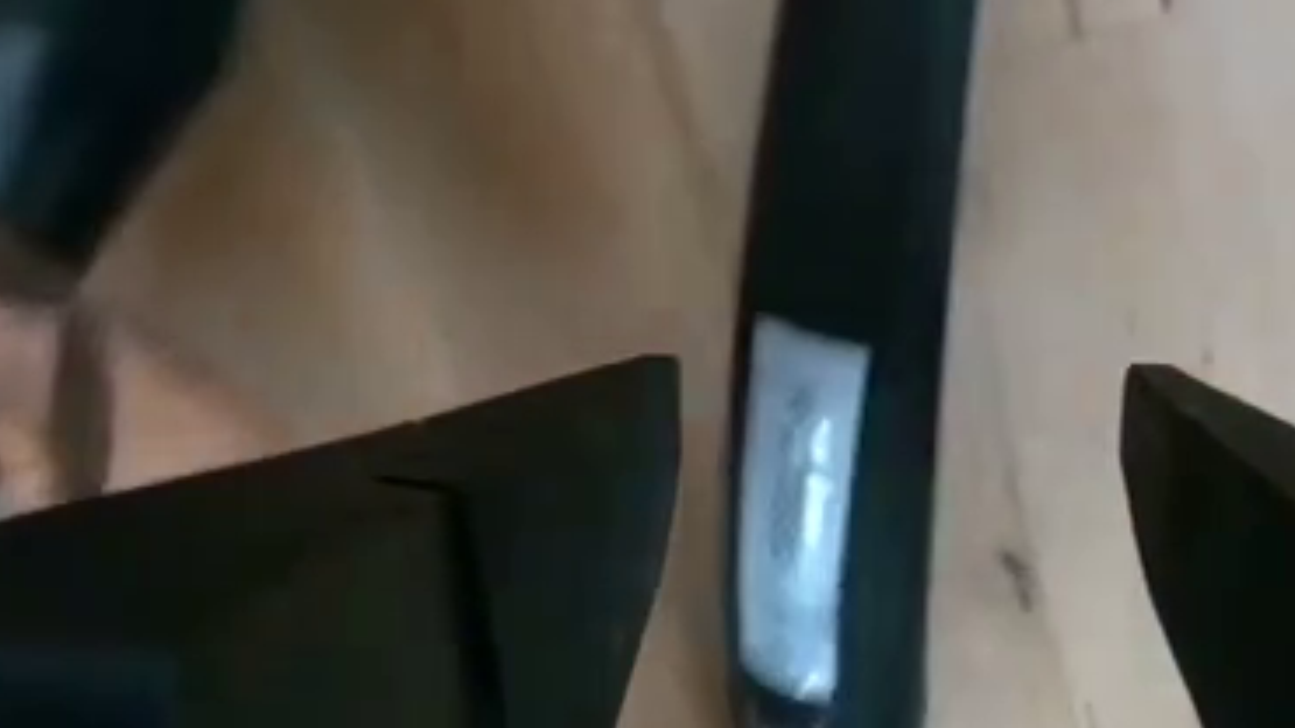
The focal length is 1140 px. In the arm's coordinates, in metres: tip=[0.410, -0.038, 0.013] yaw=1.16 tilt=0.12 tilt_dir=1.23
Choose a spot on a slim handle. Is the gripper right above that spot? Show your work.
Slim handle: at (866, 106)
Spot straight below the gripper: (905, 408)
Offset right in the picture ≈ -0.004 m
Offset up in the picture ≈ 0.029 m
Picture right, in the arm's axes = (cos(yaw), sin(yaw)) = (cos(1.16), sin(1.16)) = (0.399, 0.917)
Picture up, in the arm's axes = (-sin(yaw), cos(yaw)) = (-0.917, 0.399)
Move = offset right × picture right + offset up × picture up = -0.004 × (0.399, 0.917) + 0.029 × (-0.917, 0.399) = (-0.028, 0.008) m
New position = tip + move = (0.410, -0.038) + (-0.028, 0.008) = (0.382, -0.030) m
Distance to move = √((-0.028)² + 0.008²) = 0.029 m
Lined up (within 0.02 m)? 0.029 ≥ 0.02, so no
